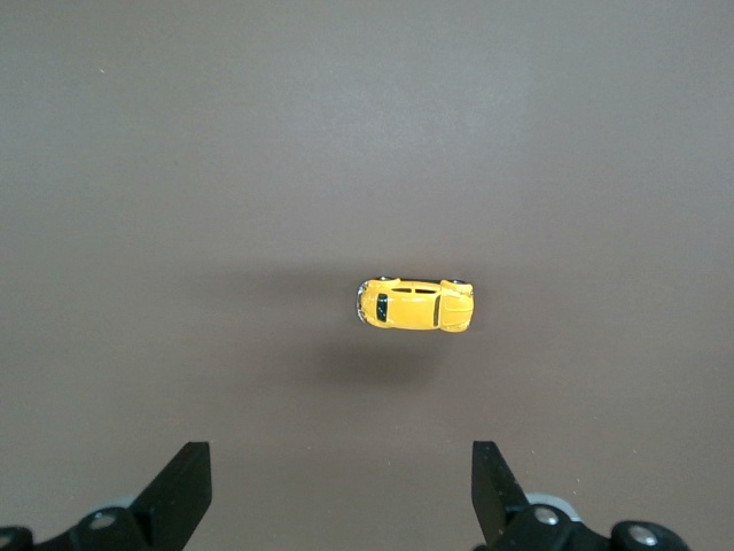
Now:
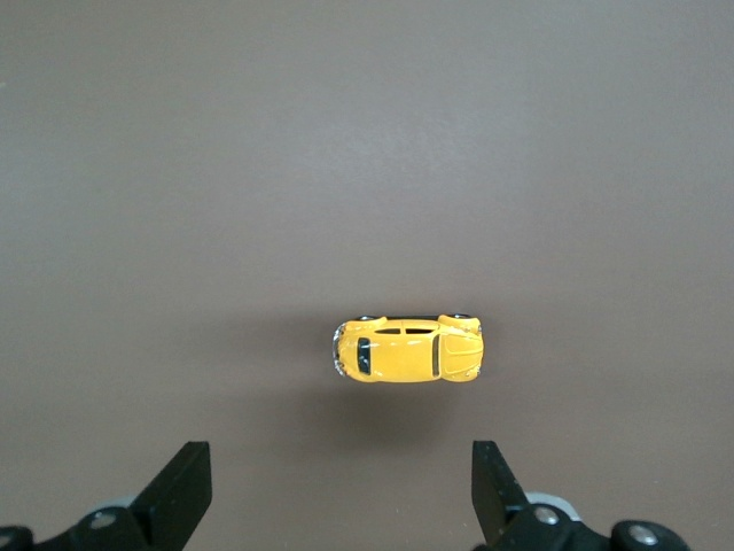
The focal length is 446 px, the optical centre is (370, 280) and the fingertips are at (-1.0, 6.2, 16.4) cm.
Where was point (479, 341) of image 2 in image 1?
[471, 302]
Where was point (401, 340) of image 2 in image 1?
[411, 297]
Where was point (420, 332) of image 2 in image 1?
[426, 292]
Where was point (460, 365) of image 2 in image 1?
[454, 319]
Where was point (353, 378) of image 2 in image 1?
[371, 324]
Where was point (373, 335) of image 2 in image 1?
[390, 292]
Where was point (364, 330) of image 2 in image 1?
[382, 287]
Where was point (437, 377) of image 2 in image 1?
[436, 327]
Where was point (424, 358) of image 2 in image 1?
[428, 312]
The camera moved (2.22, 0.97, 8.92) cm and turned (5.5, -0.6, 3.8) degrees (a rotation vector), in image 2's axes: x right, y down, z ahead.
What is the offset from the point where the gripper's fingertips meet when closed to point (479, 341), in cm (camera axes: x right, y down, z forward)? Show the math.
Match in image 1: (471, 302)
Lens distortion: small
Without the rotation = (471, 302) rotated by (-5.5, 0.6, -3.8) degrees = (480, 338)
Parallax in y = 338 - 341 = -3 px, too small to triangulate
Depth ≈ 32.0 cm
Right of the camera = (x - centre x) · depth / focal length = (479 - 370) · 32.0 / 446 = 7.8 cm
Down from the camera = (y - centre y) · depth / focal length = (341 - 280) · 32.0 / 446 = 4.4 cm
Offset = (right, down, depth) - fingertips = (7.8, 4.4, 32.0) - (-1.0, 6.2, 16.4) = (8.8, -1.8, 15.6) cm
Would closing now pinch that exact spot? no
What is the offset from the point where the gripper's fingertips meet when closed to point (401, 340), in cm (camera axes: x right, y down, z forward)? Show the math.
Match in image 1: (411, 297)
Lens distortion: small
Without the rotation = (411, 297) rotated by (-5.5, 0.6, -3.8) degrees = (419, 337)
Parallax in x = 419 - 401 = 18 px
Pixels from centre = 419 - 370 = 49 px
Depth = (focal length · move right - pixels from centre · move ahead) / parallax = (446 · 2.22 - 49 · 8.92) / 18 = (990.12 - 437.08) / 18 = 553.04 / 18 = 30.7 cm
Right of the camera = (x - centre x) · depth / focal length = (401 - 370) · 30.7 / 446 = 2.1 cm
Down from the camera = (y - centre y) · depth / focal length = (340 - 280) · 30.7 / 446 = 4.1 cm
Offset = (right, down, depth) - fingertips = (2.1, 4.1, 30.7) - (-1.0, 6.2, 16.4) = (3.1, -2.1, 14.3) cm
Would closing now pinch that exact spot? no
